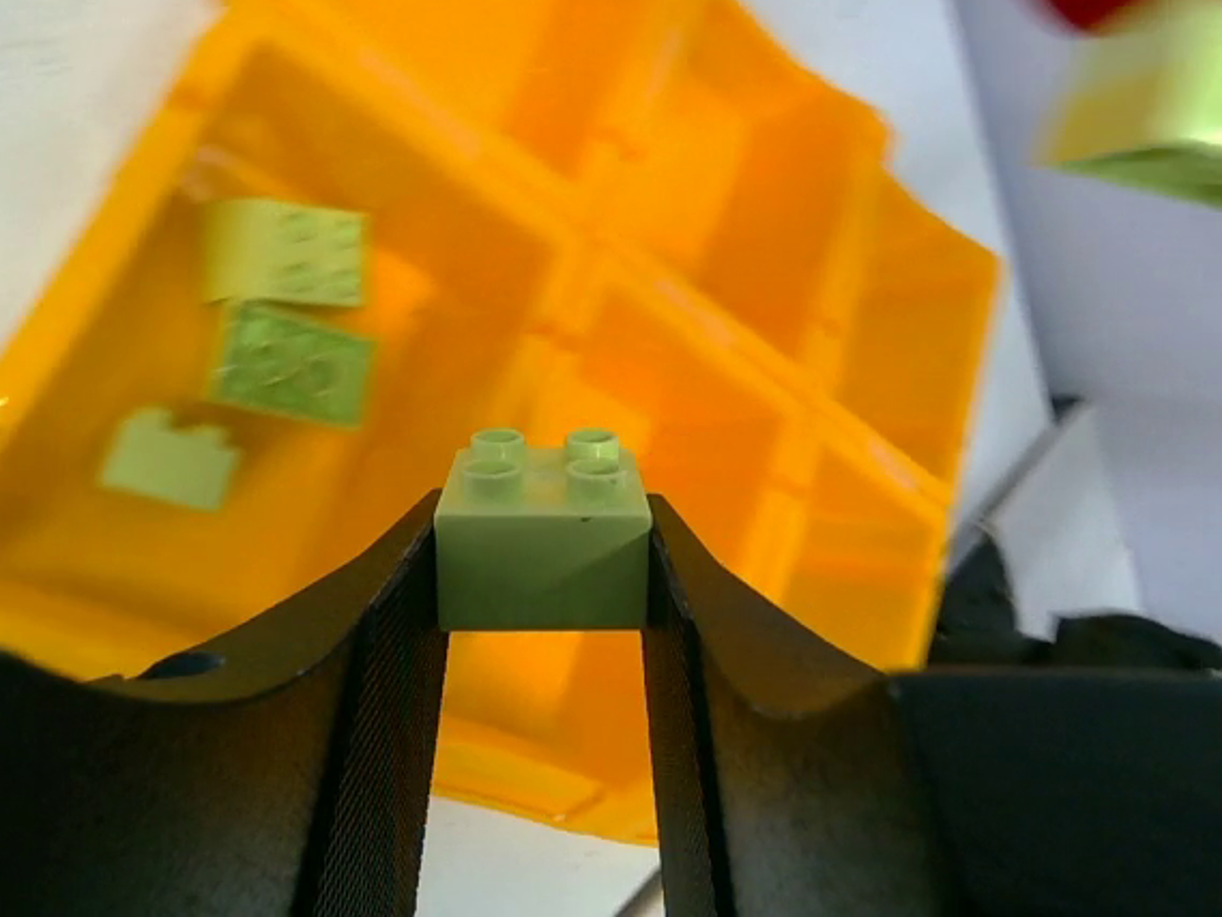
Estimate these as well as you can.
Operator: Tell me how wide the yellow-green lego at (544, 529) is. Report lengths in centimetres. Number only.
Robot: 3.2
Operator: How far does the yellow-green lego at (544, 529) lie from the point of view of this shot? Report lengths in centimetres. Number only.
Robot: 12.4
